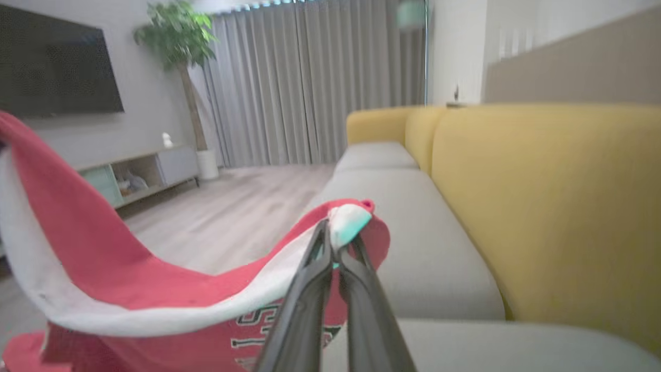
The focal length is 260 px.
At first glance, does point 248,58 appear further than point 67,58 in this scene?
Yes

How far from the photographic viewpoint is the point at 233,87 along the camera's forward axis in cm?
370.1

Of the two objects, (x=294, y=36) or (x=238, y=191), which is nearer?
(x=238, y=191)

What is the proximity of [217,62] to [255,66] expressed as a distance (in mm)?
546

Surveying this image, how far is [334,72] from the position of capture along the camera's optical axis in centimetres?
345.7

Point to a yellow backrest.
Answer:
(548, 206)

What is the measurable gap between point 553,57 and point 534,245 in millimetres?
817

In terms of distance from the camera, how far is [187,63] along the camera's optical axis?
3.062 meters

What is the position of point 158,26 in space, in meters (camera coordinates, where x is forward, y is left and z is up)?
(2.709, 1.748, 1.621)

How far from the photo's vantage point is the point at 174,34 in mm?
2789

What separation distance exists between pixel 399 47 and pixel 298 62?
1.270 metres

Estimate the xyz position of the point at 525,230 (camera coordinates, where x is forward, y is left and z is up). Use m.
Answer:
(0.521, -0.404, -0.091)

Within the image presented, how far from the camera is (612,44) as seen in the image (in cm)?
66.7

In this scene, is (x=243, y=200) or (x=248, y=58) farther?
(x=248, y=58)

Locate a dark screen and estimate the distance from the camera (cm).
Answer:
[53,68], 183.1 cm

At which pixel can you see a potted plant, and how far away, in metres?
(176, 34), 2.793 metres

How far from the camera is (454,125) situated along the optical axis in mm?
1114

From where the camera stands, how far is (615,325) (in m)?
0.431

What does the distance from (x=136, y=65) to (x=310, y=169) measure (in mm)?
2093

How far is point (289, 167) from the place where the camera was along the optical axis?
143.90 inches
